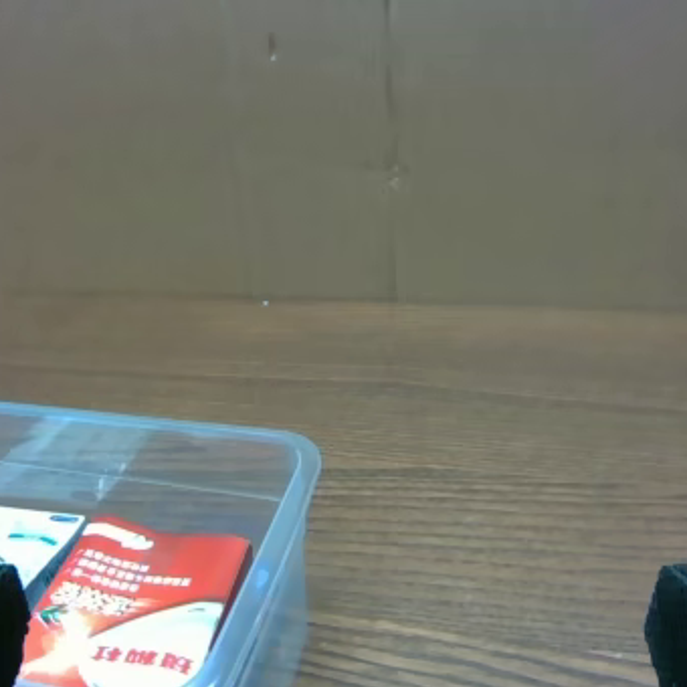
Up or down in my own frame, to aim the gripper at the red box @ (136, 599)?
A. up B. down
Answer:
B
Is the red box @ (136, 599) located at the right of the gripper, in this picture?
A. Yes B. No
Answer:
B
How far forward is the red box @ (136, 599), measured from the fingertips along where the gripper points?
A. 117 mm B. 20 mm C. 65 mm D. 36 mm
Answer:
A
